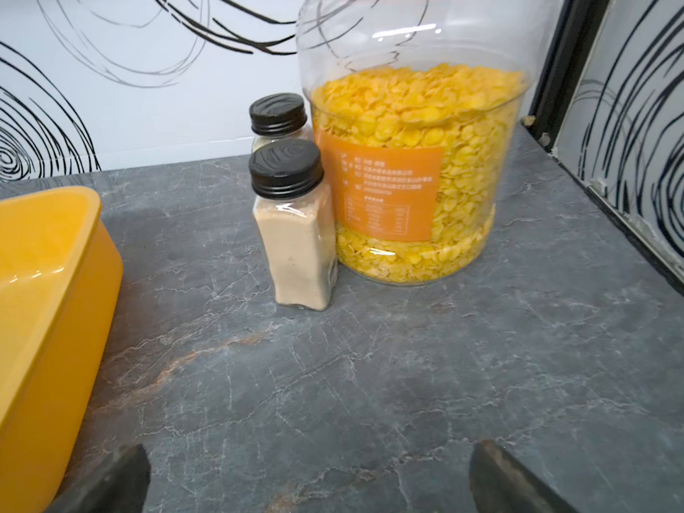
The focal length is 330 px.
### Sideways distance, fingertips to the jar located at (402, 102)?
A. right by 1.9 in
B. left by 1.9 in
A.

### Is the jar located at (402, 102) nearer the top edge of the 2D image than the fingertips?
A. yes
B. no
A.

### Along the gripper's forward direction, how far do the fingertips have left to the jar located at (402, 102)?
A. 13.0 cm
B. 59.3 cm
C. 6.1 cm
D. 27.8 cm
A.

